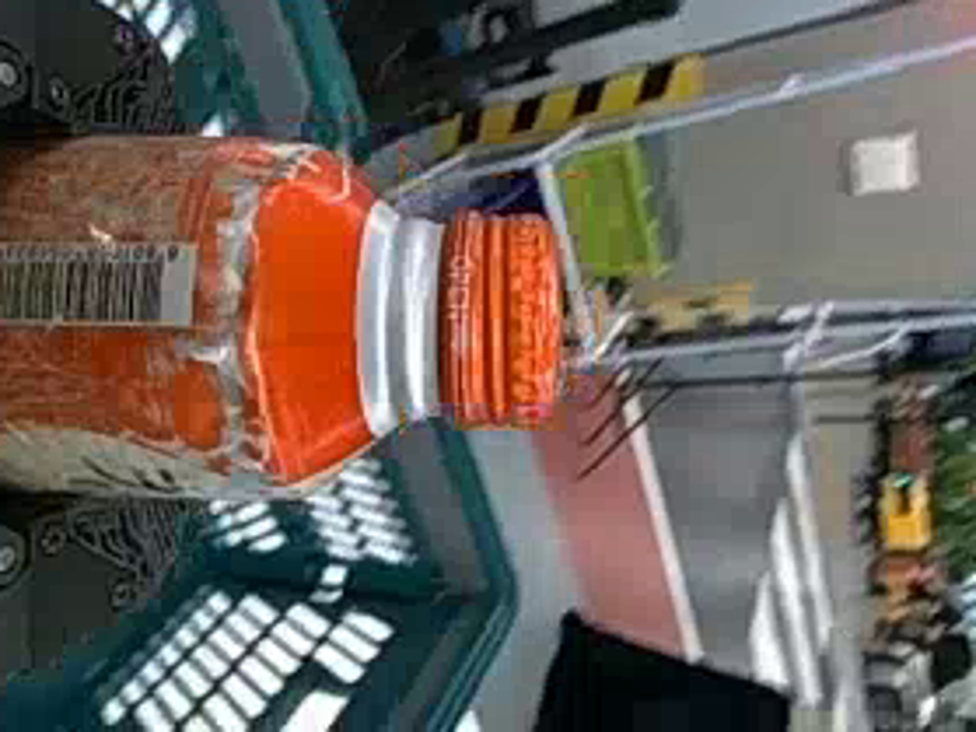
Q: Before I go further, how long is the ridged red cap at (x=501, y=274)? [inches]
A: Estimated 1.5 inches.
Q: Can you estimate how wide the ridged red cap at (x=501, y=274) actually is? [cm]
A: I'd estimate 2.2 centimeters.
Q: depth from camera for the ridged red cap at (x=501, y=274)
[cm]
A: The depth is 13.5 centimeters.
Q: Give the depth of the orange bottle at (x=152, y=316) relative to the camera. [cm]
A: About 12.3 centimeters from the camera.
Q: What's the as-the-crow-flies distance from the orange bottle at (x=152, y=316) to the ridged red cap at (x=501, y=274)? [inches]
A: Just about 2.3 inches.
